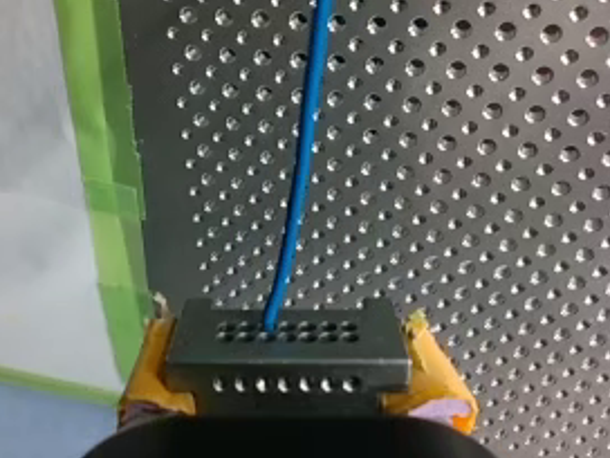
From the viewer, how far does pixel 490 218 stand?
1.251ft

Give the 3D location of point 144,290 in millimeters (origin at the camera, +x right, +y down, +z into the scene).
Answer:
(-117, 45, 488)

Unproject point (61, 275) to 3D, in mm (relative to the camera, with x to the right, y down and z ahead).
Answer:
(-185, 35, 506)

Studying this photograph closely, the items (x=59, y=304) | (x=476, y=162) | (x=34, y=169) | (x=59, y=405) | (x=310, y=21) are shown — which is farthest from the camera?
(x=59, y=405)

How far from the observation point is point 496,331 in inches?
16.74

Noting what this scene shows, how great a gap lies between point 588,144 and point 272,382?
282 millimetres

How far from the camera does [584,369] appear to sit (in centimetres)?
42.5

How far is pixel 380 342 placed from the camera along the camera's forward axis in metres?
0.116

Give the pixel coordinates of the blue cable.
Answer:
(303, 151)

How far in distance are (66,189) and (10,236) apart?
8.2 cm

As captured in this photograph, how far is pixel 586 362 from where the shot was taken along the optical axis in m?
0.425

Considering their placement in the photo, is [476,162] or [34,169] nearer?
[476,162]

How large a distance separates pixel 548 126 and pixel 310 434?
29.9 centimetres

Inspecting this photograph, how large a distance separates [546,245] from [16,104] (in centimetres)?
33.3

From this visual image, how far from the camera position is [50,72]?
0.403m

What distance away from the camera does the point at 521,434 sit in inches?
18.57

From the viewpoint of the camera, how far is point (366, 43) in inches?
13.50

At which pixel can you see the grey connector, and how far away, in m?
(290, 349), 0.114 m
